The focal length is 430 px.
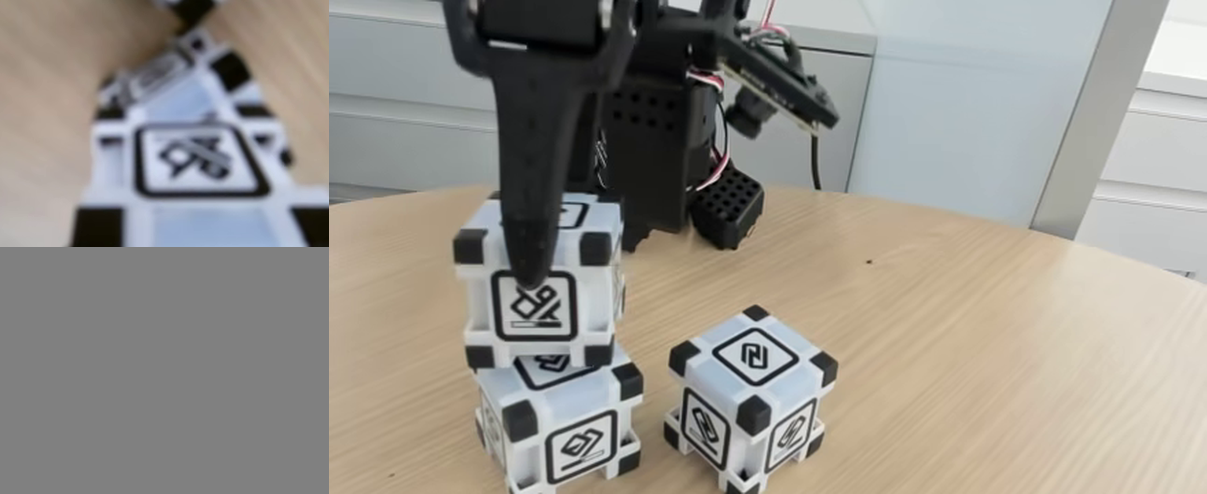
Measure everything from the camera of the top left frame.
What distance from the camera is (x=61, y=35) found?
0.501 feet

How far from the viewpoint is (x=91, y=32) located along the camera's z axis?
154 mm

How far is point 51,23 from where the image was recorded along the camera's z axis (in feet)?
0.490

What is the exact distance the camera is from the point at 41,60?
0.516 feet

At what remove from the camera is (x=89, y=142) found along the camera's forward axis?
0.184 m

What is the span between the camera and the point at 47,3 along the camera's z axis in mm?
145

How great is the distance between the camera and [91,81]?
166 millimetres

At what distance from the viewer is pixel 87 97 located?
6.69 inches

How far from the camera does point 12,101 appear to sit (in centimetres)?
16.6
